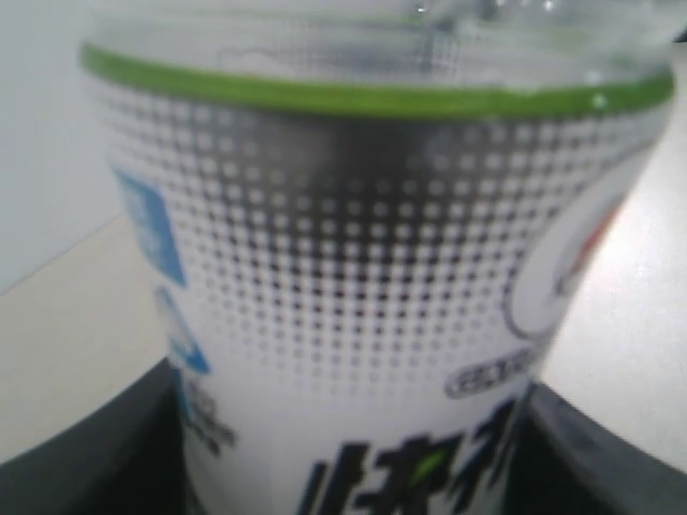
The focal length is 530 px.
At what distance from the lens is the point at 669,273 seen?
23.2cm

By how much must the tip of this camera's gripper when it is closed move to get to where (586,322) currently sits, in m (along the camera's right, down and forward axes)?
(0.098, 0.004, 0.096)

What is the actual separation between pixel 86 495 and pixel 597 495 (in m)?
0.059

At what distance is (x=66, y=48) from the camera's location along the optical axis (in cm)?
39.4

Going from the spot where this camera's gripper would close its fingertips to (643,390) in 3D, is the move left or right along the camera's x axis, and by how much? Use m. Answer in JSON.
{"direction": "right", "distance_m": 0.101}

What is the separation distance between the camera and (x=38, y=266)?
0.389m

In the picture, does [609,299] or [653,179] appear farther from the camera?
[653,179]

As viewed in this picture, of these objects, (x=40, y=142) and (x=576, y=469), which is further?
(x=40, y=142)

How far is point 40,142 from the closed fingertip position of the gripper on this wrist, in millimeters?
354

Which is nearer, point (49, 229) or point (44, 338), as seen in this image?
point (44, 338)

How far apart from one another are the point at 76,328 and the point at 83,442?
25.4 cm

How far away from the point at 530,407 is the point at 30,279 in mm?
379

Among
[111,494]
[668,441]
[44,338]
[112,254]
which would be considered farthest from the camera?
[112,254]

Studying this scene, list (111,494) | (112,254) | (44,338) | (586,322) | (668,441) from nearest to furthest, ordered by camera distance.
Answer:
(111,494), (668,441), (586,322), (44,338), (112,254)

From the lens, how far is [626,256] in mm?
249

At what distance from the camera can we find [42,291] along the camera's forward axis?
35.3cm

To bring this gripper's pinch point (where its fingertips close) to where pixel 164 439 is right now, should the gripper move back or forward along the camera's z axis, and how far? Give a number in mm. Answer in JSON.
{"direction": "back", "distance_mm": 43}

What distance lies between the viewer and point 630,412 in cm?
17.5

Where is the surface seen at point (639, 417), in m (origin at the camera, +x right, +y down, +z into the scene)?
(0.096, 0.060, 0.173)

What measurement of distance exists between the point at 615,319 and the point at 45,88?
38.8cm

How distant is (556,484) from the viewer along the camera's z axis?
0.216ft

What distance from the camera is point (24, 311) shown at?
332mm

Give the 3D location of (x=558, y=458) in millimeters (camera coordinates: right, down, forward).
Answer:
(29, 30, 72)

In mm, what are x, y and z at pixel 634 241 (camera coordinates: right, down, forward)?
(142, 4, 258)

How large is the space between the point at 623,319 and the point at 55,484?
0.689ft

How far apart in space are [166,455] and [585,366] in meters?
0.167

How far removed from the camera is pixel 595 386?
0.187 meters
